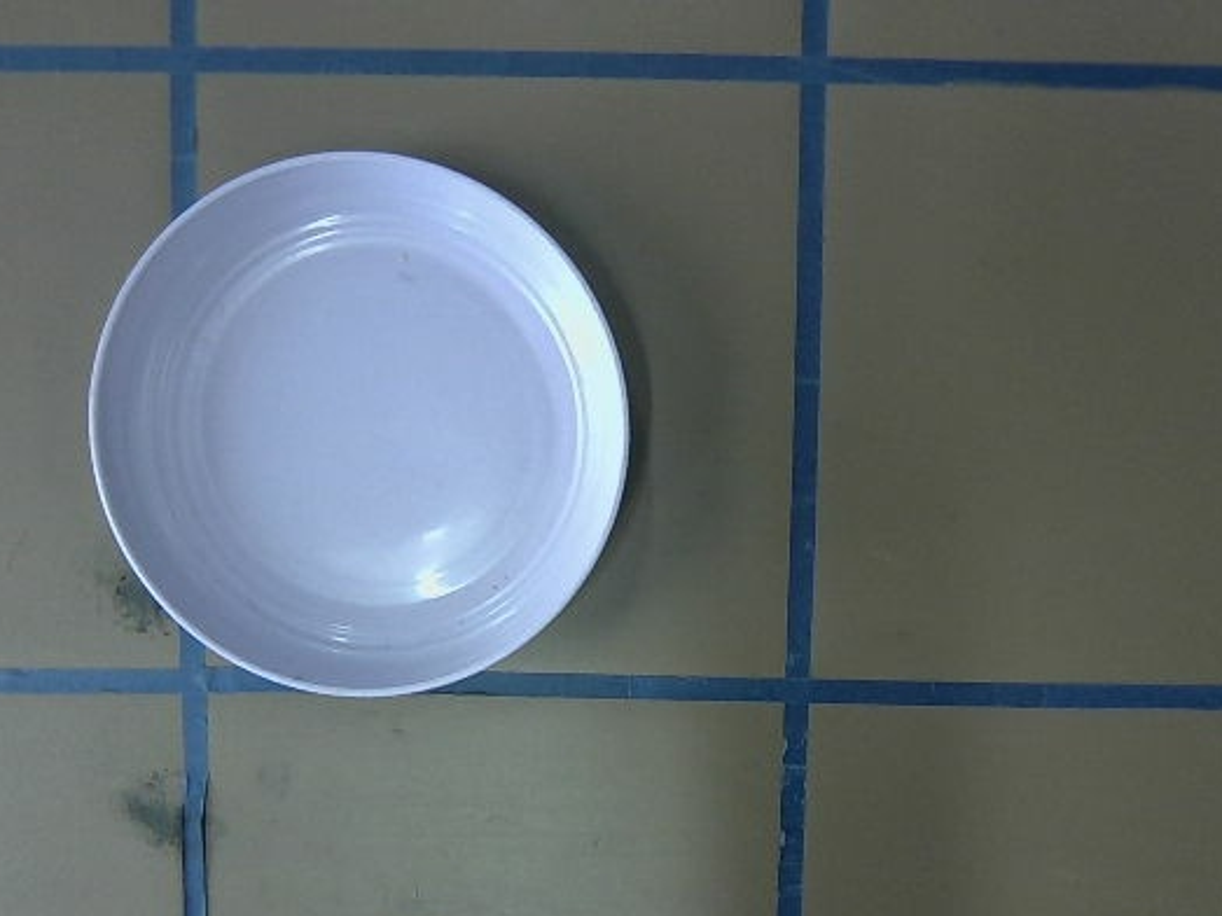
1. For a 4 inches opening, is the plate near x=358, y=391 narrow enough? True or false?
false
